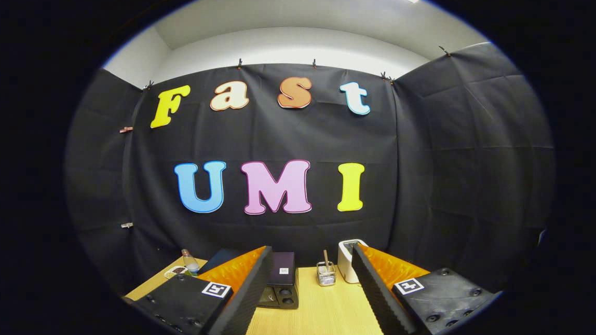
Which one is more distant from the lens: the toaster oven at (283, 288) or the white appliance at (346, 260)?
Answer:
I think the white appliance.
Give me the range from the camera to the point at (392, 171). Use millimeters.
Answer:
Close to 955 millimeters.
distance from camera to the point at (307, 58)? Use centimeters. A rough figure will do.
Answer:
Depth: 97 centimeters.
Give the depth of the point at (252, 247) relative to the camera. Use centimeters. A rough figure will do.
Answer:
Looks like 82 centimeters.
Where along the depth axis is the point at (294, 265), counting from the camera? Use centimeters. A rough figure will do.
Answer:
49 centimeters from the camera.
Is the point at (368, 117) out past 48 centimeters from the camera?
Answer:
yes
